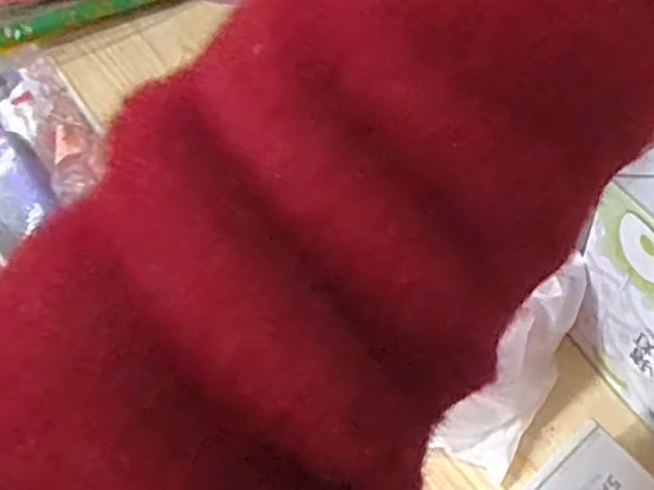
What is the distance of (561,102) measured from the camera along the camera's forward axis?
15.1 centimetres

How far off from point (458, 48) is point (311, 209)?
4.3 cm

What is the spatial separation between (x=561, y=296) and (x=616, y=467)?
0.327 feet

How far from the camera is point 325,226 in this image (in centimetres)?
14.1

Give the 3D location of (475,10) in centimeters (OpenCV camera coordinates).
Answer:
(2.9, -4.7, 13.9)

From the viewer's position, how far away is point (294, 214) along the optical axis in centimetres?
14.1

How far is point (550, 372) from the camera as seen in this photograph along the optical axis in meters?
0.471

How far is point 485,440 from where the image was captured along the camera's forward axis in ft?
1.523

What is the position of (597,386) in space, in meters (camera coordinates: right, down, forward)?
(0.186, 0.097, 0.490)

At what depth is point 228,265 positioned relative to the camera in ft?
0.455

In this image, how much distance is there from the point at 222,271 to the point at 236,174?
20 mm

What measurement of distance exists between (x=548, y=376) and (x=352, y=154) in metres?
0.370

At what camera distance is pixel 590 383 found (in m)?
0.491

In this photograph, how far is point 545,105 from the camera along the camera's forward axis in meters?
0.150

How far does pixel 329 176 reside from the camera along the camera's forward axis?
0.143 meters

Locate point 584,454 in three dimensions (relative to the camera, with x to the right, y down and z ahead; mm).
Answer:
(146, 118, 410)

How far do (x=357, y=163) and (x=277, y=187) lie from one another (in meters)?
0.016

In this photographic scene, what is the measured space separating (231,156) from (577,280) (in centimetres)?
35.0
